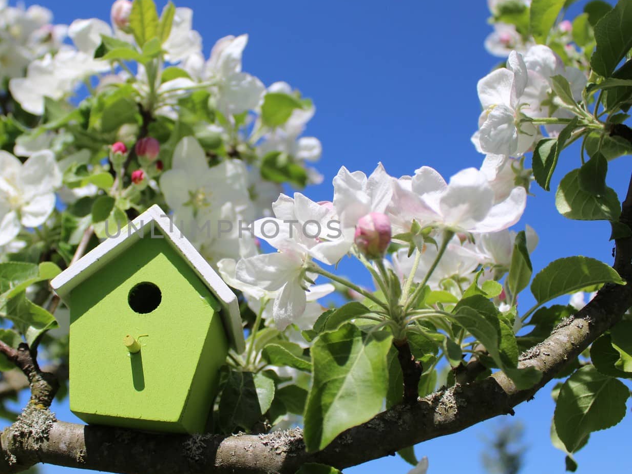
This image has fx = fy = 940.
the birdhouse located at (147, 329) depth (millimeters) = 384
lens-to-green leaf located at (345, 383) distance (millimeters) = 315
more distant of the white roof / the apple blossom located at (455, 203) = white roof
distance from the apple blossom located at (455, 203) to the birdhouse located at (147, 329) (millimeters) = 136
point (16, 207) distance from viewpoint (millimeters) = 519
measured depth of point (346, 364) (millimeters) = 318
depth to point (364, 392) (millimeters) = 312
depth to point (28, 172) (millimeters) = 521
